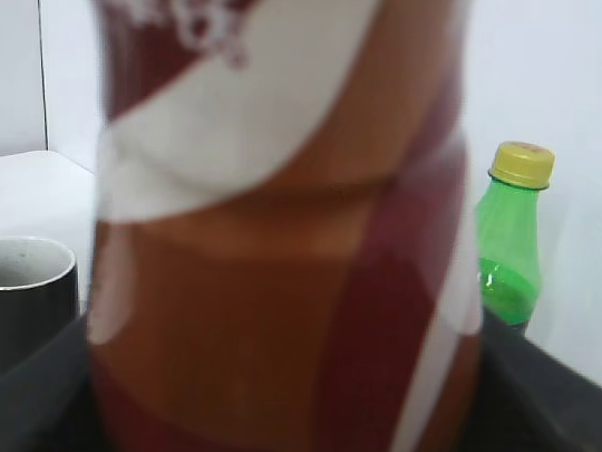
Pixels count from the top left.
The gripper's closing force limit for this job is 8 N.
What is the depth value of the black cup located at (x=11, y=303) (cm)? Answer in a sentence.
It's 36.1 cm away.
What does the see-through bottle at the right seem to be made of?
Clear plastic
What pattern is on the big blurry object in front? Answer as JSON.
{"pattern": "diagonal stripes"}
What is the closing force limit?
The closing force limit is 8 N.
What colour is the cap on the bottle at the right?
The bottle's cap is yellow.
Nearer to camera: point (x=481, y=398), or point (x=39, y=178)? Answer in a sentence.
The closer one is point (x=481, y=398).
